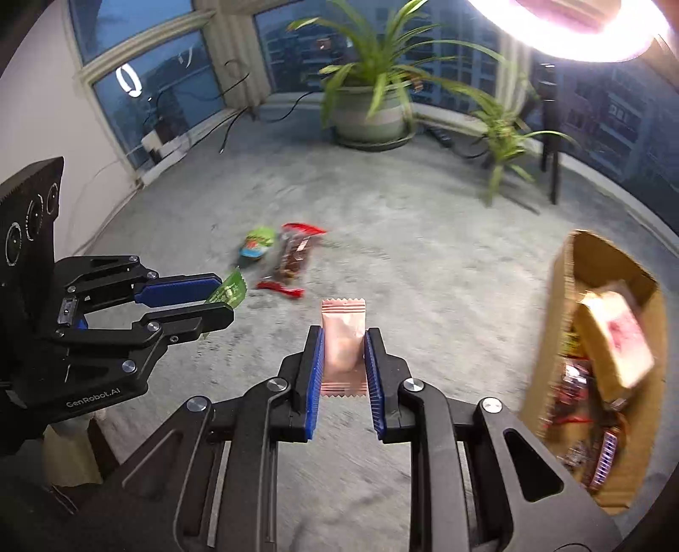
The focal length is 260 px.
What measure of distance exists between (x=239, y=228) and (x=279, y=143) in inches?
9.54

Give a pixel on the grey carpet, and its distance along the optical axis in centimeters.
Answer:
(425, 272), 26.0 centimeters

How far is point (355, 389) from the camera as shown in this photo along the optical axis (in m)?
0.12

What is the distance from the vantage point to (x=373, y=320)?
239 millimetres

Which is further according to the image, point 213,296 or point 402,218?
point 402,218

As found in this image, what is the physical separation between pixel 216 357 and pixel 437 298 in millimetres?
229

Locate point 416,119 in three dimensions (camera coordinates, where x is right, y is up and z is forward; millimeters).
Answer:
(157, 311, 464)

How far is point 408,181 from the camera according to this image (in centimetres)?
34.8

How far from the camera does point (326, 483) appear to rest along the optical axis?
0.516 feet

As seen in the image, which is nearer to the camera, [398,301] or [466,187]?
[398,301]

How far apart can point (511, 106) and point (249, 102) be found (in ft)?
2.33

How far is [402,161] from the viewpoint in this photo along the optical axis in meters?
0.38

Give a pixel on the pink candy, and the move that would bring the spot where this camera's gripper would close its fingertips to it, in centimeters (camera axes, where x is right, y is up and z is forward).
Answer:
(343, 340), offset (0.0, 0.1, -0.3)

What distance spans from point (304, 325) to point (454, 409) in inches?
7.50

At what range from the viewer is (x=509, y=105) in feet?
1.04

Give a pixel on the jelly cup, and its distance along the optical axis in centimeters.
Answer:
(257, 242), 29.3 centimeters

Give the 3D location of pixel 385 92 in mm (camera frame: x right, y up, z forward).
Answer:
(67, 260, 319)

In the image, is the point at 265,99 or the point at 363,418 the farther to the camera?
the point at 265,99

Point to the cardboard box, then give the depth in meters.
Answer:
[556,306], 0.175 meters

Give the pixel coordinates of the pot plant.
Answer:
(369,111)

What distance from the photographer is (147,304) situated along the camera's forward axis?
0.444 ft

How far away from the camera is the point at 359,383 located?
0.387 feet
